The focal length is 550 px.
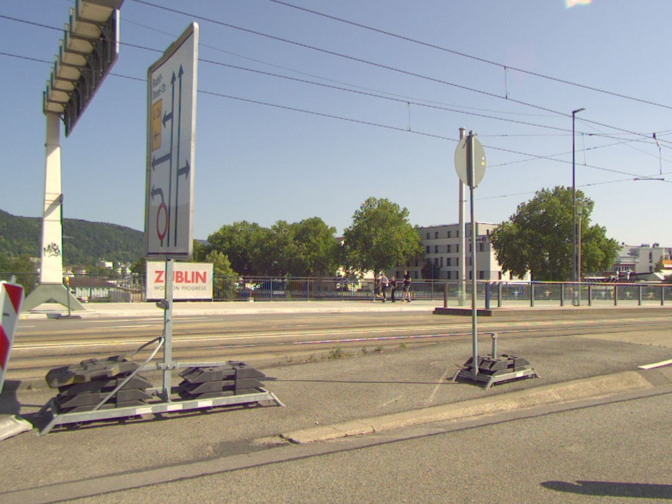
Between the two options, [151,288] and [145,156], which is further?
[151,288]

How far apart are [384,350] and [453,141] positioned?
139 inches

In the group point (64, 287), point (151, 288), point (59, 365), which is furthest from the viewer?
point (151, 288)

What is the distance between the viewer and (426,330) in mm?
12148

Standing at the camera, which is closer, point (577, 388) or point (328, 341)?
point (577, 388)

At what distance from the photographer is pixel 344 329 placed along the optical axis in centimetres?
1165

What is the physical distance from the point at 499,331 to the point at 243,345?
5914 millimetres

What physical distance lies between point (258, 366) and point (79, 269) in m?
20.0

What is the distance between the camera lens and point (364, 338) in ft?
33.8

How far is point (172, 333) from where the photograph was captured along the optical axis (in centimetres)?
1007

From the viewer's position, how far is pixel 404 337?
34.9 ft

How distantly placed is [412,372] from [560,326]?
8.07m

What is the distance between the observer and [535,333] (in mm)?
11669

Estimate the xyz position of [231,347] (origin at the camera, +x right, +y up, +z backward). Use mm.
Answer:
(-1676, -1459, -8592)

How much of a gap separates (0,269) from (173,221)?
71.7 feet

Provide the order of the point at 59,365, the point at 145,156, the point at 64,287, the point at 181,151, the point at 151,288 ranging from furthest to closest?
1. the point at 151,288
2. the point at 64,287
3. the point at 59,365
4. the point at 145,156
5. the point at 181,151

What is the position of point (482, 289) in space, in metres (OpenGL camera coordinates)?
(5.04, -1.26, -19.41)

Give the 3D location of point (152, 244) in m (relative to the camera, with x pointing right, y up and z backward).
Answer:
(-1.94, 0.08, -5.69)

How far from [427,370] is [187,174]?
13.8 feet

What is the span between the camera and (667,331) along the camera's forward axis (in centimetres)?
1296

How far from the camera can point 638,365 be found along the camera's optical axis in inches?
320

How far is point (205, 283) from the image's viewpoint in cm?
2778

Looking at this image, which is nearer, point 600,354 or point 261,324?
point 600,354
